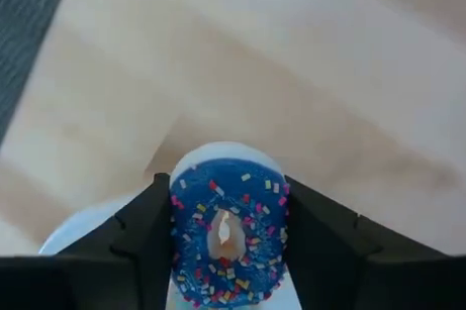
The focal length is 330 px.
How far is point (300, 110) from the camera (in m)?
0.154
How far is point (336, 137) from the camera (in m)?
0.153
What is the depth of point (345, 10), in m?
0.141
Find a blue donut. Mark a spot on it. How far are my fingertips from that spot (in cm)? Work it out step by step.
Where the fingertips would meet: pixel (225, 186), depth ≈ 10.9 cm
Blue donut: pixel (226, 179), depth ≈ 8.5 cm
Forward = object depth − fingertip depth = 8.5 − 10.9 = -2.4 cm
Right of the fingertips ≈ -0.2 cm
Down from the fingertips ≈ -0.6 cm
Straight-line distance = √(forward² + right² + down²) = √((-2.4)² + (-0.2)² + (-0.6)²) = 2.5 cm
